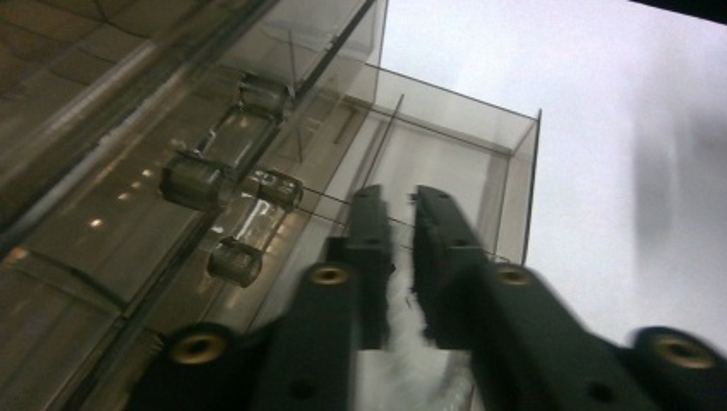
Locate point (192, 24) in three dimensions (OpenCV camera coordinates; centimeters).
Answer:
(-3.2, -3.4, 6.8)

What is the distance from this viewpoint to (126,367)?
0.072 metres

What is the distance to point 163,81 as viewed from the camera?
6.2 cm

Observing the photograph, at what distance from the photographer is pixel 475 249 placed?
7.8 centimetres

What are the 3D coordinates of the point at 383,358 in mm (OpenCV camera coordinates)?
(7, 57, 138)

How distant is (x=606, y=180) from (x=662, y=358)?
16.7 centimetres

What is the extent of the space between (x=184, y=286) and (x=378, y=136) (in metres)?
0.132

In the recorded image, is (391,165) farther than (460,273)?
Yes

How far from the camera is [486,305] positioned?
6.7 cm

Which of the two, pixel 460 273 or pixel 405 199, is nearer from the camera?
pixel 460 273

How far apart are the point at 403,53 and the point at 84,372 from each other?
0.741ft

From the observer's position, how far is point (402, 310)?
14.5 centimetres

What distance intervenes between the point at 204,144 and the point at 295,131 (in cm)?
4.7

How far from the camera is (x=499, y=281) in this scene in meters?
0.070

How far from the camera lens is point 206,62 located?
7.0 cm

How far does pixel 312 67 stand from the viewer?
0.388 ft

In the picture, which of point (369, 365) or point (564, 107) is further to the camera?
point (564, 107)

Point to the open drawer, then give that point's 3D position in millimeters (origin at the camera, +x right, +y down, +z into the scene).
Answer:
(479, 184), at (58, -11, 186)
